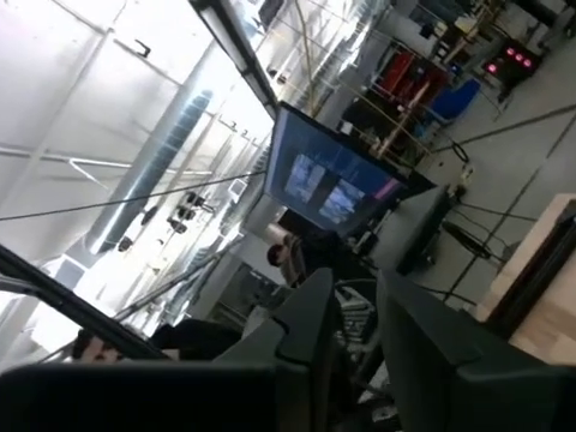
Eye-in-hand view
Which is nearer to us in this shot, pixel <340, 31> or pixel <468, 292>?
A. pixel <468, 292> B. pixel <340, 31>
A
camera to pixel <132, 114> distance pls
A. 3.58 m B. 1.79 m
A
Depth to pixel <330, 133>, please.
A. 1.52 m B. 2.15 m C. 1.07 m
C
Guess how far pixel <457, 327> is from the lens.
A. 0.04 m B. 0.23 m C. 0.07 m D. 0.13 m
C
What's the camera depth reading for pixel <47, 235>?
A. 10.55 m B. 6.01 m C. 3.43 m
C
